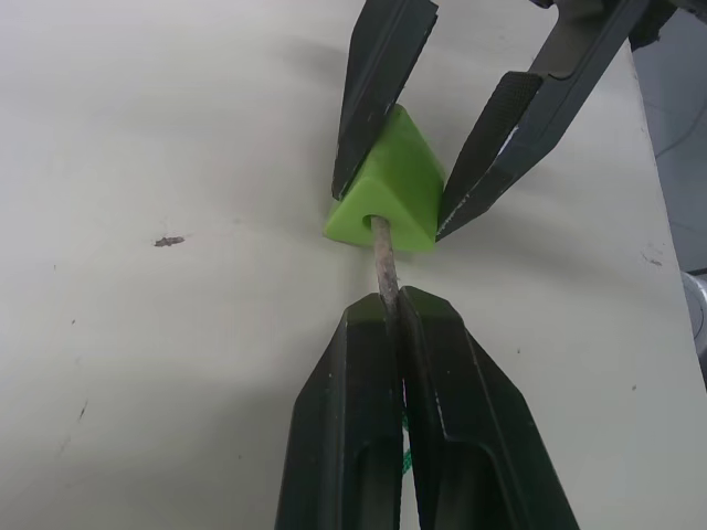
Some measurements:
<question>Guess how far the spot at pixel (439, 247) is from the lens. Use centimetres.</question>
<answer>Estimated at 14.0 cm.</answer>
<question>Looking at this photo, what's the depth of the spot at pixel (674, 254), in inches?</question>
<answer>I'd say 6.5 in.</answer>
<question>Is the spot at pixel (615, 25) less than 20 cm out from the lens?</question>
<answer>Yes.</answer>
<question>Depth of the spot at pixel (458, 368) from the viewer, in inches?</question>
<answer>Close to 2.6 in.</answer>
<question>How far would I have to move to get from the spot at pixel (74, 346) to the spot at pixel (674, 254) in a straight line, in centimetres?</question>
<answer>About 20.2 cm, straight-line.</answer>
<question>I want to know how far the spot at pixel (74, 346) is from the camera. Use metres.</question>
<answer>Depth: 0.106 m.</answer>
